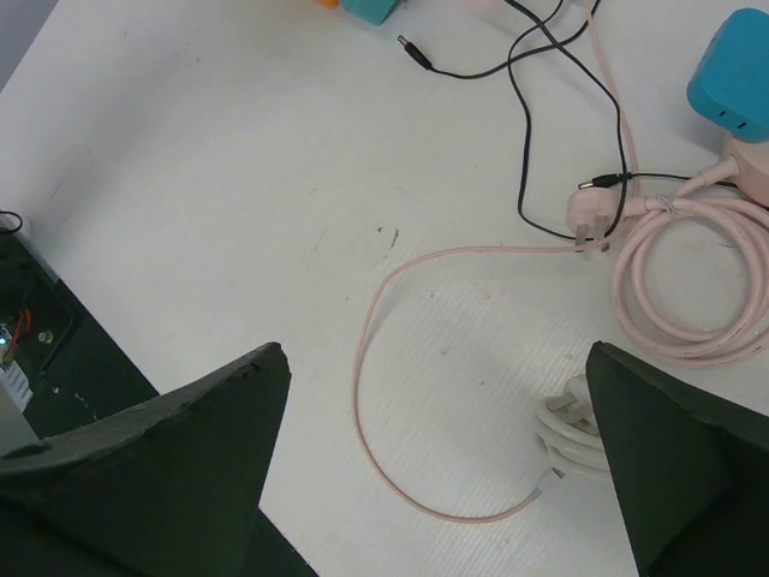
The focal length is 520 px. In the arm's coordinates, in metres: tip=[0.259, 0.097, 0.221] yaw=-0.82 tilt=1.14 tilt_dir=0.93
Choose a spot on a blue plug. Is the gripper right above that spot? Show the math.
Blue plug: at (755, 69)
Spot straight below the gripper: (554, 387)
Error right in the picture ≈ 0.127 m
Error up in the picture ≈ 0.166 m
Picture right, in the arm's axes = (cos(yaw), sin(yaw)) = (cos(-0.82), sin(-0.82)) = (0.682, -0.731)
Picture up, in the arm's axes = (-sin(yaw), cos(yaw)) = (0.731, 0.682)
Move = error right · picture right + error up · picture up = 0.127 · (0.682, -0.731) + 0.166 · (0.731, 0.682) = (0.208, 0.020) m
Goal = tip + move = (0.259, 0.097) + (0.208, 0.020) = (0.467, 0.117) m
Distance to move = √(0.208² + 0.020²) = 0.209 m
Lined up (within 0.02 m)? 0.209 ≥ 0.02, so no
